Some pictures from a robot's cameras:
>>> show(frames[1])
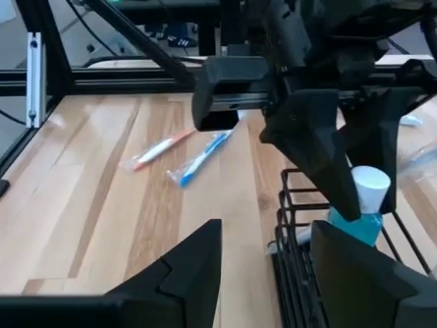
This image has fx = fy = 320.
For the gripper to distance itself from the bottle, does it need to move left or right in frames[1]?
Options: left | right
left

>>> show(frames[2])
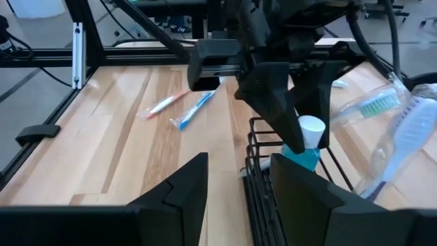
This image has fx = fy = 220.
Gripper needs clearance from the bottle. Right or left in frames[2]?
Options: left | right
left

